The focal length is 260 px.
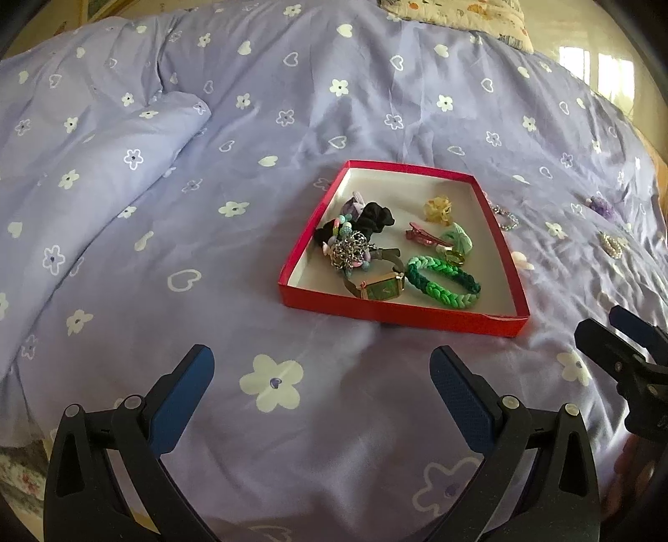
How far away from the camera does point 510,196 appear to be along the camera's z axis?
332 mm

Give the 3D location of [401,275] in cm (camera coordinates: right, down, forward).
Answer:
(6.5, 0.1, 20.4)

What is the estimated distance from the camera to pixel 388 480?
109 mm

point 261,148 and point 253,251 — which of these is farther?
point 261,148

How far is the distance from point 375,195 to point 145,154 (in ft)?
1.461

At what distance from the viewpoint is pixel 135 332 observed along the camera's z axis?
0.189 metres

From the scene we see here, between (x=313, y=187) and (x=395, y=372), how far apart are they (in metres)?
0.293

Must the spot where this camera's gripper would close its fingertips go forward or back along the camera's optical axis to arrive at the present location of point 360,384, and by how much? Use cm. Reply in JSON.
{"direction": "forward", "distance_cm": 3.1}

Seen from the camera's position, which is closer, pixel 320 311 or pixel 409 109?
pixel 320 311

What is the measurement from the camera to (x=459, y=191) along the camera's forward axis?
0.355 m

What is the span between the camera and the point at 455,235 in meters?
0.252

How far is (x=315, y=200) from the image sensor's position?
342mm

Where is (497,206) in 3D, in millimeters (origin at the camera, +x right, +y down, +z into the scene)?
(267, -103, 316)

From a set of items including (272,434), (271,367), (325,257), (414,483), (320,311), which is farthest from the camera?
(325,257)

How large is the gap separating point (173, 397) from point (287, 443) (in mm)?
92

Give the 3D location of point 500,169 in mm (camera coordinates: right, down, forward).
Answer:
(350, -207, 385)

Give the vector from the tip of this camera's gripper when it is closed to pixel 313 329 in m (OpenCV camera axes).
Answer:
(-0.007, 0.009, 0.067)

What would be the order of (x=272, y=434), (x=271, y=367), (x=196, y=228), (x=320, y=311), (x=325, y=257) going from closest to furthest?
(x=272, y=434) → (x=271, y=367) → (x=320, y=311) → (x=325, y=257) → (x=196, y=228)

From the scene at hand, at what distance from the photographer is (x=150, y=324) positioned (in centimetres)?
19.6

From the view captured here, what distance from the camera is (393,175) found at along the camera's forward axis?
38.4 centimetres

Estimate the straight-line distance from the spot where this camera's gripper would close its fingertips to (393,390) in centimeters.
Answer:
6.8

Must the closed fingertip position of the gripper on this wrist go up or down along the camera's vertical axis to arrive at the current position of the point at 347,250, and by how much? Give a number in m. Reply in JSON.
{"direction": "up", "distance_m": 0.057}

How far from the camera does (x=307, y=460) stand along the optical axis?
0.123 meters

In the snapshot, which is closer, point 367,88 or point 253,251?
point 253,251

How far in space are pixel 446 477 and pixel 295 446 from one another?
94 millimetres

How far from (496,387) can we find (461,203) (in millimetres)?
282

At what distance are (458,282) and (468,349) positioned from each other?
7.5 cm
